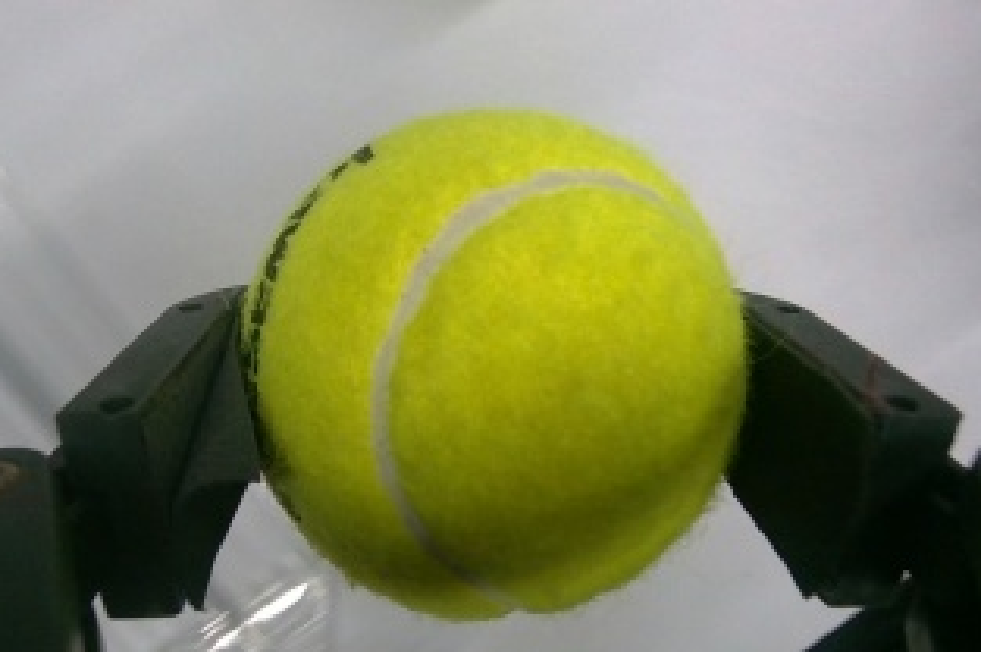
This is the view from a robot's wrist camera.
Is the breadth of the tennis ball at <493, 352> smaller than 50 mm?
Nope
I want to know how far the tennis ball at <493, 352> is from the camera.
0.076 m
